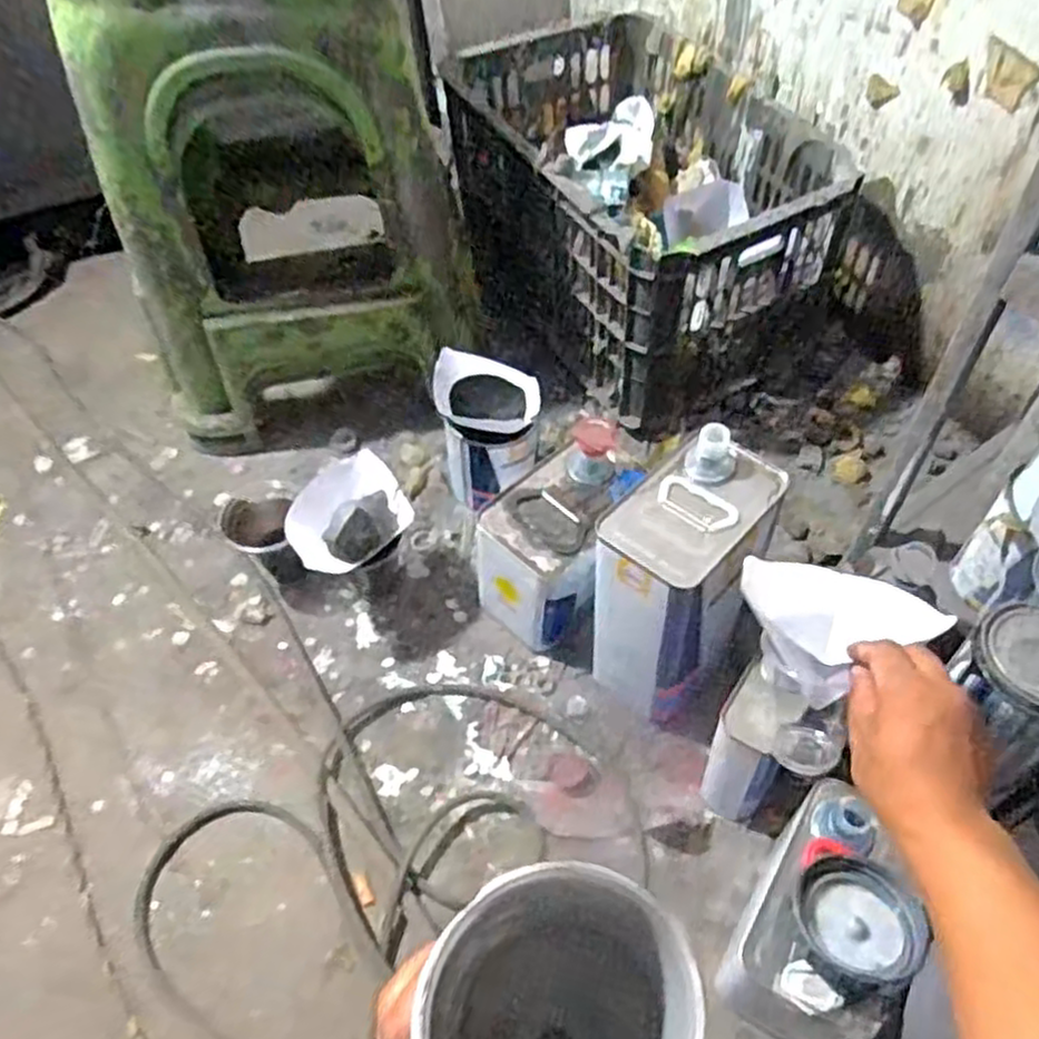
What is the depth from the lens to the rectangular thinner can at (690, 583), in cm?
77.9
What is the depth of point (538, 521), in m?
0.80
